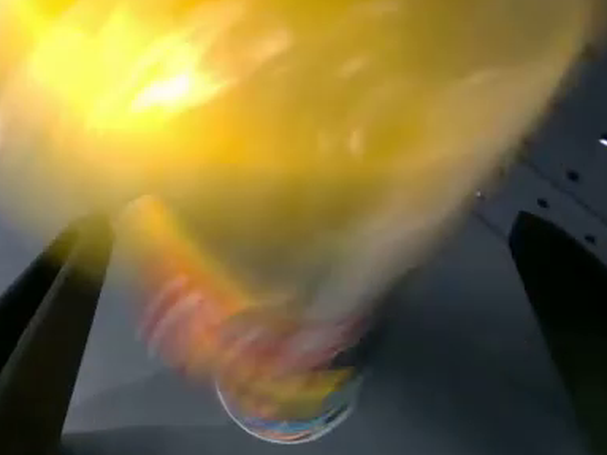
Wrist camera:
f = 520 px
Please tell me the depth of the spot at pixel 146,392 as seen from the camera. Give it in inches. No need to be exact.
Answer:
~9 inches
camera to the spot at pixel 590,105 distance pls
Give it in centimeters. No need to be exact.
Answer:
~20 centimeters
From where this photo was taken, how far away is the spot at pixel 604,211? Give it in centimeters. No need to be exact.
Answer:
~22 centimeters
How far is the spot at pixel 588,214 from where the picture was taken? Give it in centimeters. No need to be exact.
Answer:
~23 centimeters
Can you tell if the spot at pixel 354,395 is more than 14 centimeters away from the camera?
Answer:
yes
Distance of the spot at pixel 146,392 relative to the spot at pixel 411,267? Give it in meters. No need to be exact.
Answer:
~0.14 meters
